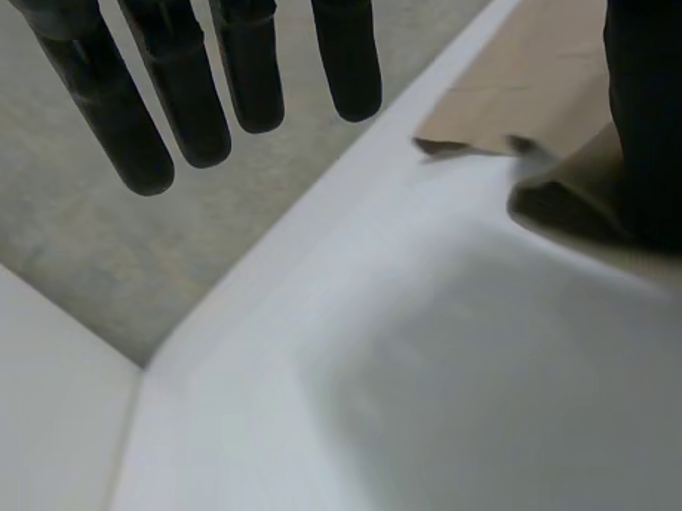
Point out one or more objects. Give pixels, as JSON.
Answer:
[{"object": "shorts", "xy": [532, 76]}]

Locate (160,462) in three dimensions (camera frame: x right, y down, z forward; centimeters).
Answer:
(-10.2, 11.7, 32.7)

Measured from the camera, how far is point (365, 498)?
19.6 cm

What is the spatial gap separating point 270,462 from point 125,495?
132 mm

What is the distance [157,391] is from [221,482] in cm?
19.6

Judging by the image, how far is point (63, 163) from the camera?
0.50 m

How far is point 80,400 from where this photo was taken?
417 millimetres

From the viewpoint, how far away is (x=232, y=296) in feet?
1.54

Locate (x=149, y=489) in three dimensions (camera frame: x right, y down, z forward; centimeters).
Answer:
(-10.3, 12.6, 31.0)

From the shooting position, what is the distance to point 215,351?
40.2 cm

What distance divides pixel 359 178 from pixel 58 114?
0.26m

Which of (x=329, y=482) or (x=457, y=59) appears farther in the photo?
(x=457, y=59)

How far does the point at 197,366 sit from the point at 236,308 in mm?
52

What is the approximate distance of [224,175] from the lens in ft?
1.73

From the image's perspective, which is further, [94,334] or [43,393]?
[94,334]

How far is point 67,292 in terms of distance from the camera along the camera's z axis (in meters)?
0.53

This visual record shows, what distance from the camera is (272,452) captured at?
0.25 m

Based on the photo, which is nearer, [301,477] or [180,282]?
[301,477]
